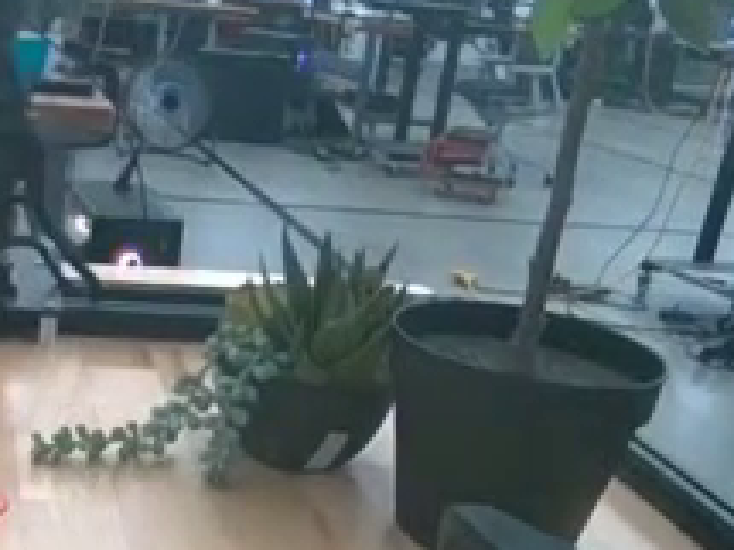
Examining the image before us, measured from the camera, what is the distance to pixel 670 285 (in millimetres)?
4217

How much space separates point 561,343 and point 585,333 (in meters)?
0.013

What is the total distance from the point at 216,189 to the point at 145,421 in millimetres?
3661

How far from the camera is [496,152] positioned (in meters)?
4.954

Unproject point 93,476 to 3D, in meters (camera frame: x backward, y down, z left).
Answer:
(-0.524, 0.098, 0.132)

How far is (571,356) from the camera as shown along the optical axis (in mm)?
545

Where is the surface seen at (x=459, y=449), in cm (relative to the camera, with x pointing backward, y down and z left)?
(-49.7, 7.6, -3.7)

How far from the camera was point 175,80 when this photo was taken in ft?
14.495

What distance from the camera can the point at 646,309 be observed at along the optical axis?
415.6 cm

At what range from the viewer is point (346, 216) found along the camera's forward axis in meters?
4.198

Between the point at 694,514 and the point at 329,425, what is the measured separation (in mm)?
184

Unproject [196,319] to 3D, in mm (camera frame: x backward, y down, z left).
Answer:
(-757, 30, 117)

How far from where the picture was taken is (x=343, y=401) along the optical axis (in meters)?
0.557

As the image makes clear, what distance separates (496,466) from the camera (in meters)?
0.493

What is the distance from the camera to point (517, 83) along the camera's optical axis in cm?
495.4

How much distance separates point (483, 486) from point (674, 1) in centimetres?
20.4
